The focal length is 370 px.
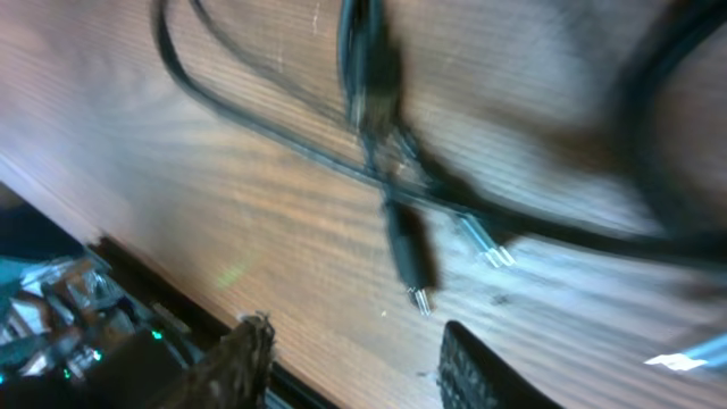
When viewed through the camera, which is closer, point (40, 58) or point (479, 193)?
point (479, 193)

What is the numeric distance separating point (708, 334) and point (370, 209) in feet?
0.368

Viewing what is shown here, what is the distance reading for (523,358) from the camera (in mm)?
145

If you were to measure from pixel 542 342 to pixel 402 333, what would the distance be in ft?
0.215

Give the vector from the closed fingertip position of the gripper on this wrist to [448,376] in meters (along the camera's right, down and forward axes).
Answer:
(0.021, 0.006, -0.008)

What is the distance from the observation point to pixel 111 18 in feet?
0.640

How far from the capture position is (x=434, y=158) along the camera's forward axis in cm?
12.6

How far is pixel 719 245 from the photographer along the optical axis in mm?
92

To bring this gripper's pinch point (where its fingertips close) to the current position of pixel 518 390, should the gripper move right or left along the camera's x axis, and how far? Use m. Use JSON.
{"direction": "right", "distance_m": 0.026}

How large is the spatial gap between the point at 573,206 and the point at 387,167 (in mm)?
63

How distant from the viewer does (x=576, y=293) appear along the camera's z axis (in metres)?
0.120

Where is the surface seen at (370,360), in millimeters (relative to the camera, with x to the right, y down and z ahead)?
(6, 89, 208)

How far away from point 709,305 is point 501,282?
0.056m

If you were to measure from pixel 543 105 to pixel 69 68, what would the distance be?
0.985 feet

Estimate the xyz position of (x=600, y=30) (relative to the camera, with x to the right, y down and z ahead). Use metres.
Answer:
(0.056, -0.041, 0.086)

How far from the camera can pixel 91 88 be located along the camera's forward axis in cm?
24.8

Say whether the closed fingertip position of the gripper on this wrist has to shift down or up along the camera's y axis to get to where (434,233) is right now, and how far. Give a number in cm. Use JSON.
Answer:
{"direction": "up", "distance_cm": 2.3}

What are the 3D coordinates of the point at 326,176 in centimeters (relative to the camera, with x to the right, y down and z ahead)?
(-1.5, -1.1, 16.0)

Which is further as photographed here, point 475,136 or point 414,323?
point 414,323

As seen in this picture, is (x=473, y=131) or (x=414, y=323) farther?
(x=414, y=323)

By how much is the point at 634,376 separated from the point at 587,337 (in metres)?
0.019

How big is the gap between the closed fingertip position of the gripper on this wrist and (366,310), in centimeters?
9.6

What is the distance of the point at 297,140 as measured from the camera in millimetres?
160

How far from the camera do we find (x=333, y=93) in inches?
5.41

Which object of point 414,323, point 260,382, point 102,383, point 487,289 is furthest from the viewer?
point 102,383

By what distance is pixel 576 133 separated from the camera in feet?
0.323

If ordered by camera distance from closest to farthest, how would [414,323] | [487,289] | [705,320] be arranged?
1. [705,320]
2. [487,289]
3. [414,323]
